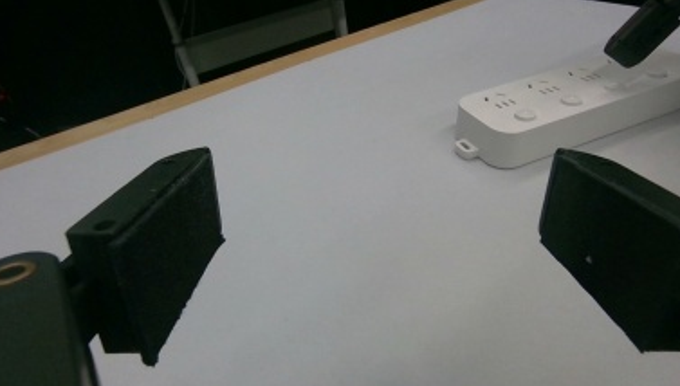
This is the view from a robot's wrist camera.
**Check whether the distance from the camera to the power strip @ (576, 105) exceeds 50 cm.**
no

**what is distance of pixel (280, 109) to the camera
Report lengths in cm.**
I'd estimate 41 cm.

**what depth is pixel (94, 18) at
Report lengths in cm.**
Estimated at 143 cm.

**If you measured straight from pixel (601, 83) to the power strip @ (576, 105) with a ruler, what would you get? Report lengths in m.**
Just about 0.04 m.

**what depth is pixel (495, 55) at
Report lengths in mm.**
I'd estimate 450 mm.

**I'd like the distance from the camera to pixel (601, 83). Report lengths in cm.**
30 cm, roughly.

